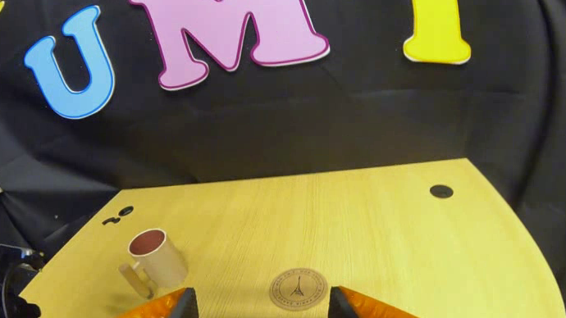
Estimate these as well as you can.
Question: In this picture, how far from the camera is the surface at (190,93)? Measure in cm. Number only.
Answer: 54.0

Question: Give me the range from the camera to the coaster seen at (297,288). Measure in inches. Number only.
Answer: 13.9

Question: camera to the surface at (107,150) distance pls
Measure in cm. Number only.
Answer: 65.6

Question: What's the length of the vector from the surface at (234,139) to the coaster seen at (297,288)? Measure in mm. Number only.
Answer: 407

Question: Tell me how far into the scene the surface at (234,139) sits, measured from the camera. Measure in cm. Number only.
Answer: 62.1

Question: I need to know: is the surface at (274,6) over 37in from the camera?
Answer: no

